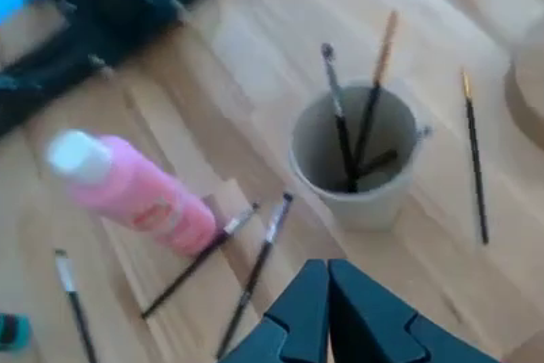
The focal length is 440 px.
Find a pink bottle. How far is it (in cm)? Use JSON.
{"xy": [122, 186], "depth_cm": 27.2}
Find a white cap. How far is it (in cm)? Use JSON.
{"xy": [80, 156], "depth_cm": 25.3}
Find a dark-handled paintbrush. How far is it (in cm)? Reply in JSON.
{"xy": [280, 210], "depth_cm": 38.4}
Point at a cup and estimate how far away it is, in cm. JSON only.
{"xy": [314, 138], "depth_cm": 30.0}
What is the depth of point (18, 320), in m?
0.396
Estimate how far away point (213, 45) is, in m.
0.472
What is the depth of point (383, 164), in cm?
31.0
